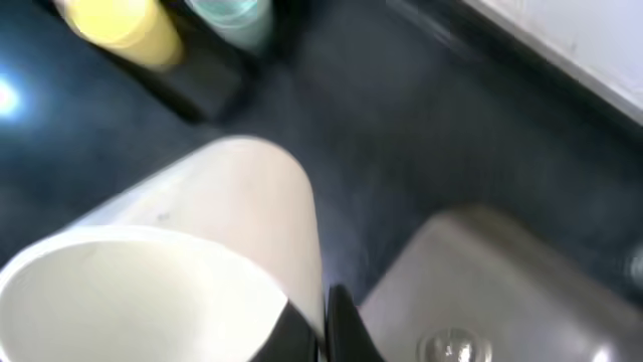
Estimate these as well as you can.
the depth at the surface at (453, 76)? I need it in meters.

~0.363 m

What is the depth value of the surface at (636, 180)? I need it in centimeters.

~35.3 cm

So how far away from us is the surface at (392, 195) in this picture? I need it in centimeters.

~36.2 cm

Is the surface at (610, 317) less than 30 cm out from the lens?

Nope

